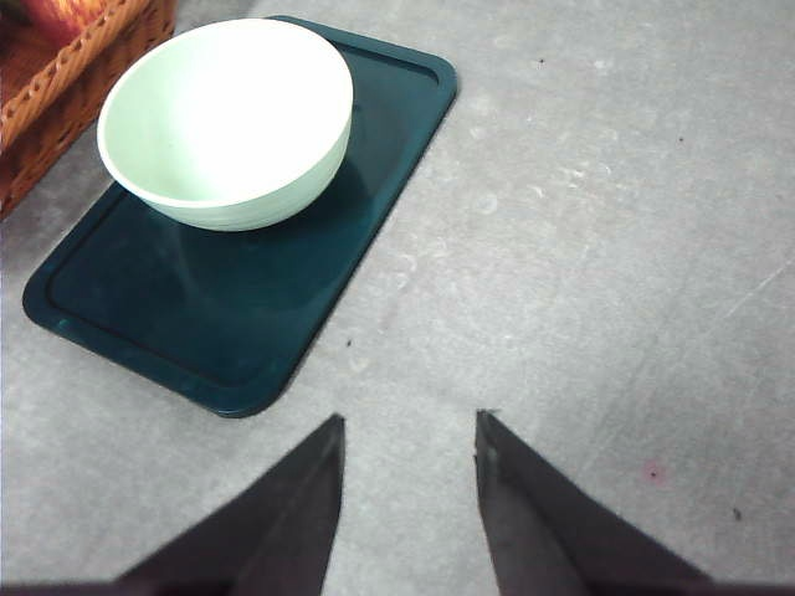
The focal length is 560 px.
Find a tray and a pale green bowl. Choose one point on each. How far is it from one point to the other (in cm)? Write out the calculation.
Tray: at (211, 313), depth ≈ 30.2 cm
Pale green bowl: at (225, 127), depth ≈ 34.3 cm
Difference across the image ≈ 11.2 cm
Depth difference = 34.3 - 30.2 = 4.1 cm
Straight-line distance = √(difference across the image² + depth difference²) = √(11.2² + 4.1²) = 11.9 cm
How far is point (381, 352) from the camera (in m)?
0.29
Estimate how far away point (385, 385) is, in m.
0.28
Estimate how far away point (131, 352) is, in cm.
29.0
